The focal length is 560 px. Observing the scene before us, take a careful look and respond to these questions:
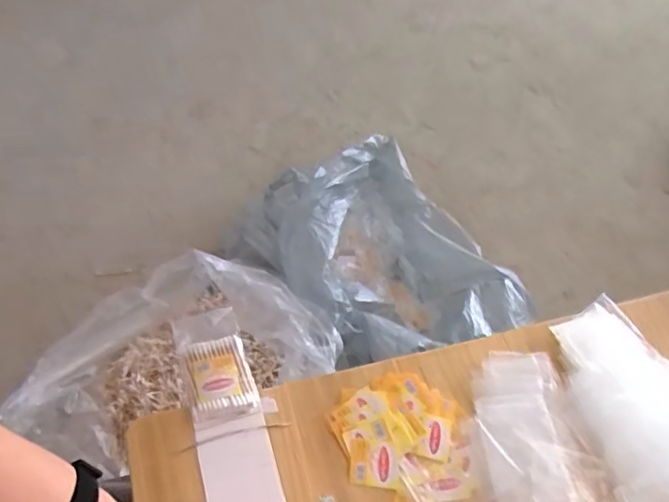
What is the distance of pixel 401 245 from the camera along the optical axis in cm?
121.3

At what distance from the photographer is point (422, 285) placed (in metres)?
1.170

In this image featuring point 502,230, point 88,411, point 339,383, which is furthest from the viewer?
point 502,230

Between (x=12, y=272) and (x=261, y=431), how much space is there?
971mm

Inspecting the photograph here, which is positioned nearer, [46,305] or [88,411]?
[88,411]

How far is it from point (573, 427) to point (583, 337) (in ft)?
0.324

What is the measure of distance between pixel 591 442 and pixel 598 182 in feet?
3.817

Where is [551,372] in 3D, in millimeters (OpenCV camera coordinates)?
(207, 117, 547)

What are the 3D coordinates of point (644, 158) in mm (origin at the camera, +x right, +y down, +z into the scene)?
(865, -258, 1618)

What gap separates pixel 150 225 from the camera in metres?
1.375

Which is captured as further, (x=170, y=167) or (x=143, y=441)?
(x=170, y=167)

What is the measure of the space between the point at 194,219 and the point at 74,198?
0.990 feet

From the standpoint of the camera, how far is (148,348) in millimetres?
957

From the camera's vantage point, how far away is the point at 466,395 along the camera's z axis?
0.533m

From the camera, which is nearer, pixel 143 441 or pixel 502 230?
pixel 143 441

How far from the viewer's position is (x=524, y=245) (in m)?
1.339

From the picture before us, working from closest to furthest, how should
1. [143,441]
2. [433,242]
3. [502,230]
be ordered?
[143,441] < [433,242] < [502,230]

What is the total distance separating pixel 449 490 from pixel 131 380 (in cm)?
58.2

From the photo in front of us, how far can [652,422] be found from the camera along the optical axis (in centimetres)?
51.9

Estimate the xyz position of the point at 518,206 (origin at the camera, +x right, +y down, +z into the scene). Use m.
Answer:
(0.451, -0.109, 1.399)

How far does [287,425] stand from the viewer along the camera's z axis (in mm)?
494

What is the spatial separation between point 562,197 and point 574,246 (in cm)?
14.3

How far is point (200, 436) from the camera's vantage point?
0.485 meters
